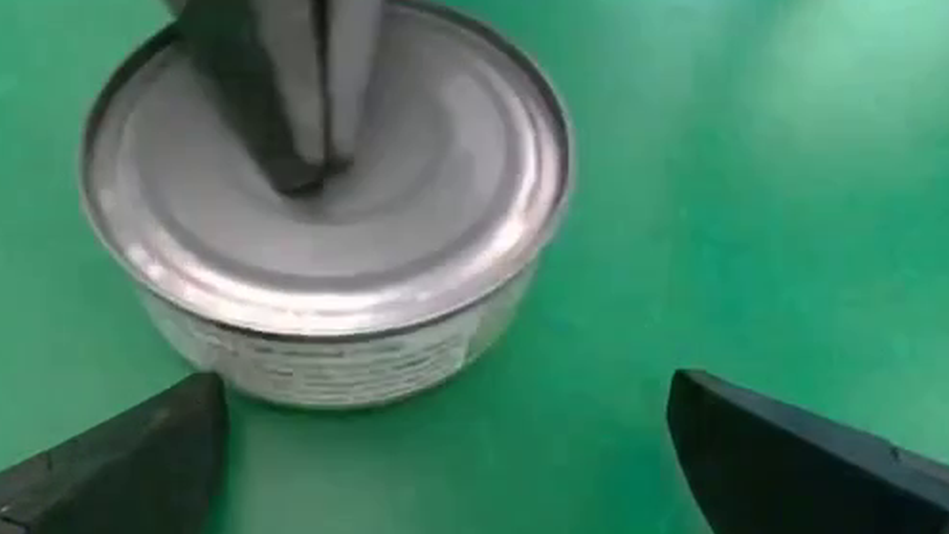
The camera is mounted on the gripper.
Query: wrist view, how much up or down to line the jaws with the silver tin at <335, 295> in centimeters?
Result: 2.2 cm up in the tool frame.
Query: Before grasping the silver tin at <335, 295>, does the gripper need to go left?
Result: Yep.
